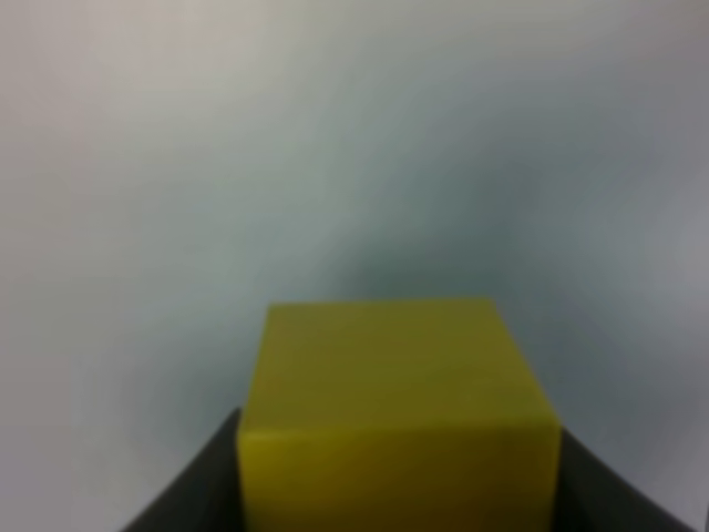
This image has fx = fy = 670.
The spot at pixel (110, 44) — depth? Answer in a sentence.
That's 0.169 meters.

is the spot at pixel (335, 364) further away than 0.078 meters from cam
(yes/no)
Yes

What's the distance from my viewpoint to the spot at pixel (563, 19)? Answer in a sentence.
It's about 0.176 meters away.

